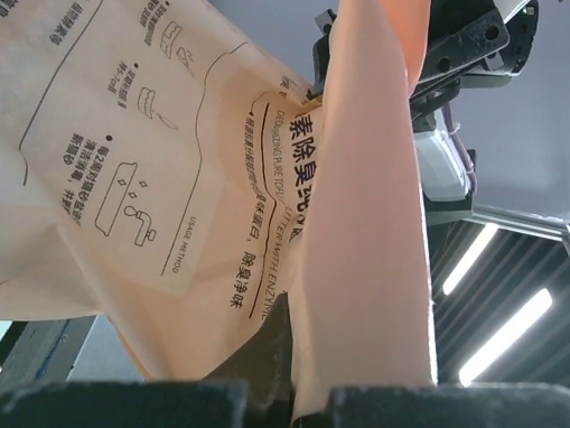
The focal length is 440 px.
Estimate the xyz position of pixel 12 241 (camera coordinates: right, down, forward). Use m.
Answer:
(-0.084, 0.009, 0.137)

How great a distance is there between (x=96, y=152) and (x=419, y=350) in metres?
0.126

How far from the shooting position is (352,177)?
0.088m

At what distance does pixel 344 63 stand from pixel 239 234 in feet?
0.298

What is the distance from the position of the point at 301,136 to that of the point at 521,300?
184.1 cm

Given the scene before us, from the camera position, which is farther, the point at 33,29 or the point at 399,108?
the point at 33,29

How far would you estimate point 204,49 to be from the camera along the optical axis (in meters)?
0.196

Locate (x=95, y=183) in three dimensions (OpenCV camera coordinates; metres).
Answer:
(-0.065, -0.010, 0.153)

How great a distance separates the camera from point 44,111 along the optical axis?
141 mm

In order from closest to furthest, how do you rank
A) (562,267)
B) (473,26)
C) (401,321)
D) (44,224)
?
(401,321), (44,224), (473,26), (562,267)

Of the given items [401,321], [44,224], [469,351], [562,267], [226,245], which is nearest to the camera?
[401,321]

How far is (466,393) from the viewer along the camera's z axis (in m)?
0.033

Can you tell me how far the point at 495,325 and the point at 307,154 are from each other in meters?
2.007

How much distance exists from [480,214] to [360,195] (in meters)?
1.029

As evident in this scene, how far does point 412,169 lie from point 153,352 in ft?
0.372

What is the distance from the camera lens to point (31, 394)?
0.034 metres

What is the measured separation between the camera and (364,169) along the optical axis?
0.089m

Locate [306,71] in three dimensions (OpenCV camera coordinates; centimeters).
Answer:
(4.3, -28.1, 87.8)

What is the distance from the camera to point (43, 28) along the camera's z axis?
0.145 meters

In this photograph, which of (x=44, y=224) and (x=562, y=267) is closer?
(x=44, y=224)

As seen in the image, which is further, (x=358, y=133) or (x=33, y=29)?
(x=33, y=29)

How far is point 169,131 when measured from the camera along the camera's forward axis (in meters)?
0.175

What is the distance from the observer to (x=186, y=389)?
34 millimetres
